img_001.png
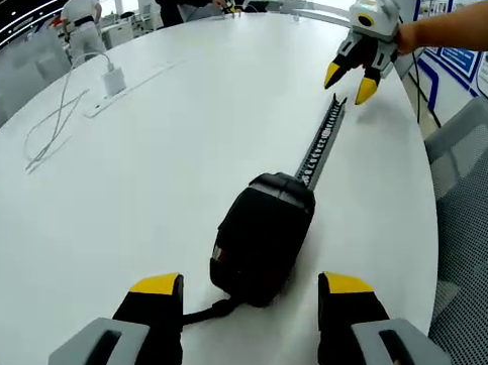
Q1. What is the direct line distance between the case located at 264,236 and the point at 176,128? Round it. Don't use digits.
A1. Twenty-four centimetres

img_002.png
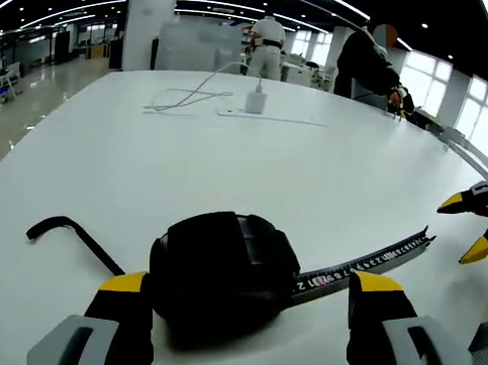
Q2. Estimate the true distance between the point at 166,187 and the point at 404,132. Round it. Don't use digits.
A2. One hundred eleven centimetres

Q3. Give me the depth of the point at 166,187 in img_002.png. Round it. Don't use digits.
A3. Twenty-four centimetres

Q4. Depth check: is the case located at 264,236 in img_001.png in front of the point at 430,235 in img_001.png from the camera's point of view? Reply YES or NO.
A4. YES

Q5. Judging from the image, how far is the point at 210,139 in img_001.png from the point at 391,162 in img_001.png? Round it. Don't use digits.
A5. Twenty-five centimetres

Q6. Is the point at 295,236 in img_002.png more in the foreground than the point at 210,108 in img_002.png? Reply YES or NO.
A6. YES

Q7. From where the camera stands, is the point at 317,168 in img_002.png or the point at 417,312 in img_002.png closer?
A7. The point at 417,312 in img_002.png

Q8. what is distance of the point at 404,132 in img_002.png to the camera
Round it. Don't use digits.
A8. Eighty-five centimetres

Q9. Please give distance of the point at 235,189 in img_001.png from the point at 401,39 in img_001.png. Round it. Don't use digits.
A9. Thirty-seven centimetres

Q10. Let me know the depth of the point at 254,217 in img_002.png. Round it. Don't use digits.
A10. Eleven centimetres

